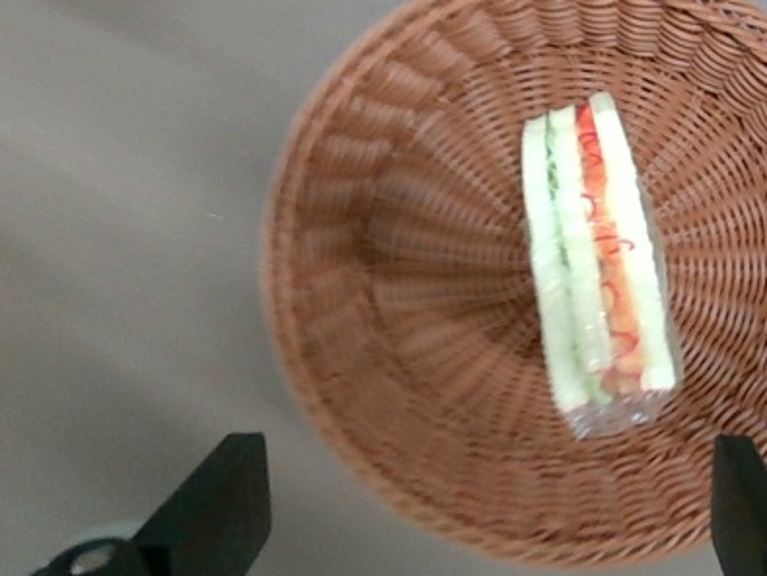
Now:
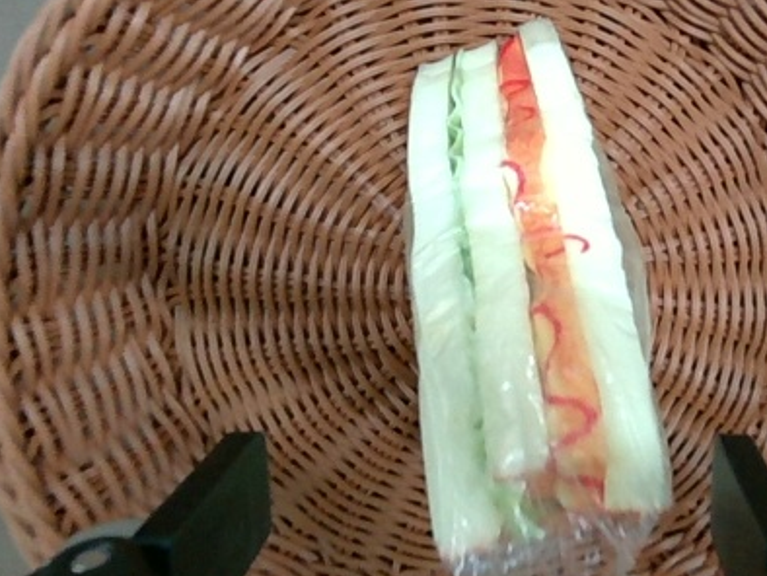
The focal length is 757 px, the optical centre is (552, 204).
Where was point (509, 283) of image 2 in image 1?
[588, 271]
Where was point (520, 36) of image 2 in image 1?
[590, 104]
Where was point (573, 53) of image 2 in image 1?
[625, 106]
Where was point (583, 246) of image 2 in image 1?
[630, 246]
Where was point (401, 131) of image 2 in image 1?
[515, 164]
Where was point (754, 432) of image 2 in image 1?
[752, 354]
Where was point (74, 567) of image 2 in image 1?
on the gripper
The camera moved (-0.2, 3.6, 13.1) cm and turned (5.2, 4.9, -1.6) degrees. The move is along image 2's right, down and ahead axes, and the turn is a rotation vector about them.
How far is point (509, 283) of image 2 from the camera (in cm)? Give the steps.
In image 1: (588, 271)
Lens distortion: small
With the camera's turn undone = (588, 271) rotated by (-5.2, -4.9, 1.6) degrees = (520, 341)
Shift in y = 341 − 283 = 58 px
Pixels from centre = 341 − 204 = 137 px
Depth = (focal length × move down − pixels from centre × move ahead) / shift = (757 × 3.6 − 137 × 13.1) / 58 = (2725.2 − 1794.7) / 58 = 930.5 / 58 = 16.0 cm
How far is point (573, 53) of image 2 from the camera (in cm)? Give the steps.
In image 1: (625, 106)
Lens distortion: small
With the camera's turn undone = (625, 106) rotated by (-5.2, -4.9, 1.6) degrees = (561, 177)
Shift in y = 177 − 53 = 124 px
Pixels from centre = 177 − 204 = -27 px
Depth = (focal length × move down − pixels from centre × move ahead) / shift = (757 × 3.6 − (-27) × 13.1) / 124 = (2725.2 − (-353.7)) / 124 = 3078.9 / 124 = 24.8 cm
